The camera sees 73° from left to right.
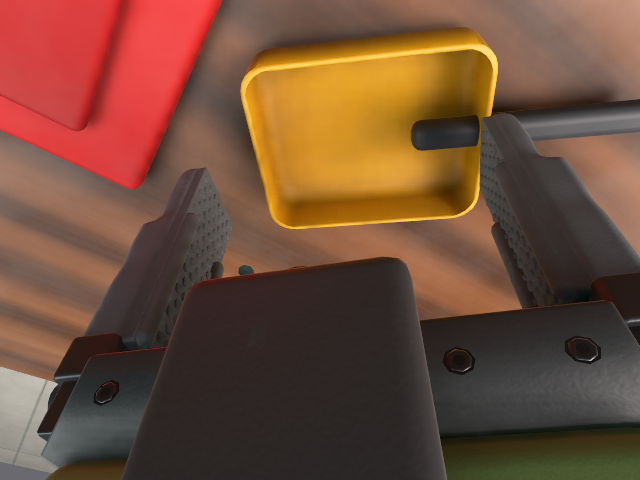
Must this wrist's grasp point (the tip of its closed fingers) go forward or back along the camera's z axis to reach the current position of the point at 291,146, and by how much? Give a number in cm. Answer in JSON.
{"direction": "forward", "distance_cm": 2.5}

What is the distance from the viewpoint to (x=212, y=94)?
0.169 m

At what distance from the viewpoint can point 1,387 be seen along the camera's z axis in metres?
1.831

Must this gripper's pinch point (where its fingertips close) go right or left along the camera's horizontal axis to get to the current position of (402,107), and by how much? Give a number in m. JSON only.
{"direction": "right", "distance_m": 0.024}

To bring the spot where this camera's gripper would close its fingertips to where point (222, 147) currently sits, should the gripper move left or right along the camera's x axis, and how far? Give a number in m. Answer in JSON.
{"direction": "left", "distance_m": 0.050}

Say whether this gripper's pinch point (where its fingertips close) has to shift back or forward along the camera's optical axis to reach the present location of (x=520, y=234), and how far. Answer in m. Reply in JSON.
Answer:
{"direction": "back", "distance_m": 0.042}

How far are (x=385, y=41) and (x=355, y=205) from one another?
6.9cm

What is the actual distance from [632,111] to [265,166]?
13.3 cm

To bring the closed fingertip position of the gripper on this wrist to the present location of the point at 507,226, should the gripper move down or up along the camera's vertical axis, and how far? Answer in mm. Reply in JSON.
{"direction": "down", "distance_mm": 19}

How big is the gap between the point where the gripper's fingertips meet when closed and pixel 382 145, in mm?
33

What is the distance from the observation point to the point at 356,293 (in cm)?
5.2

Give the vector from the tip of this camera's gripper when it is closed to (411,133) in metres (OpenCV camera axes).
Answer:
(0.026, -0.017, 0.006)

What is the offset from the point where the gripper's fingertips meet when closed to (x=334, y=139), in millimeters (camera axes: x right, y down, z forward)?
(-3, -19, 22)

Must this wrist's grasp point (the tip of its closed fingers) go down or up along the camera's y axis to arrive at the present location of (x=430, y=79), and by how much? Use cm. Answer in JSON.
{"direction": "up", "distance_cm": 3.7}

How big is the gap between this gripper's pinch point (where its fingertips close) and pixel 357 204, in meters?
0.036

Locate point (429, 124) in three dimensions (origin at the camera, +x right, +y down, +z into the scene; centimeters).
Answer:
(4.0, -4.3, 15.9)

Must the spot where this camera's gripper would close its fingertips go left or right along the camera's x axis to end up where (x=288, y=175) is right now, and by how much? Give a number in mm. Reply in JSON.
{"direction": "left", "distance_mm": 23}

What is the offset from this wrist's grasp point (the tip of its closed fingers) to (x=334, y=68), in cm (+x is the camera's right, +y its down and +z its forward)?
(-0.3, -4.0, 0.2)

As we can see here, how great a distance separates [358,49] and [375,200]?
0.225 ft

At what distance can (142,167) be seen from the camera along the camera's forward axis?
0.180 meters
